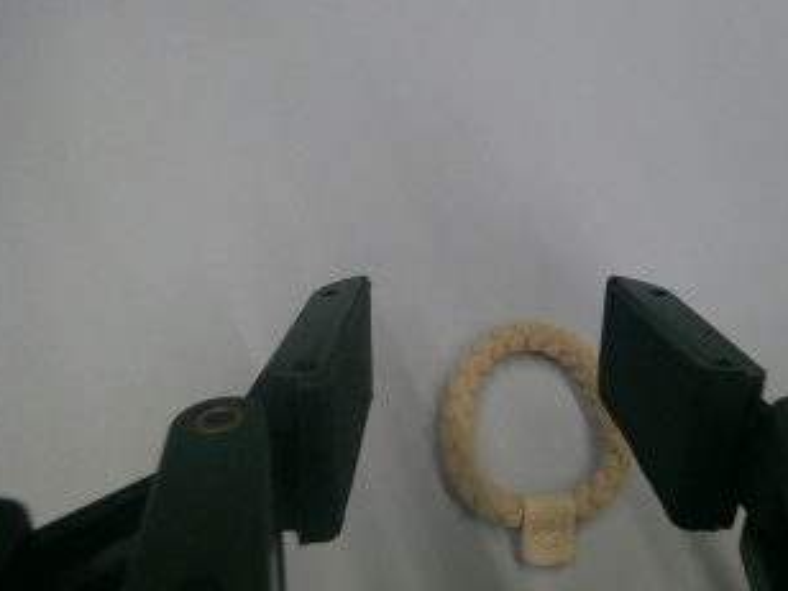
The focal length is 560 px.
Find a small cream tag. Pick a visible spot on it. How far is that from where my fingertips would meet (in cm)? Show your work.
Where the fingertips would meet: pixel (485, 316), depth ≈ 11.2 cm
Small cream tag: pixel (548, 533), depth ≈ 14.3 cm
Forward = object depth - fingertip depth = 14.3 - 11.2 = 3.1 cm
Right of the fingertips ≈ 1.9 cm
Down from the fingertips ≈ 5.8 cm
Total distance = √(forward² + right² + down²) = √(3.1² + 1.9² + 5.8²) = 6.8 cm
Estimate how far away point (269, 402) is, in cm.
6.9
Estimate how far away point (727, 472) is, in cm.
7.3
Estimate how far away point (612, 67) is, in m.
0.213
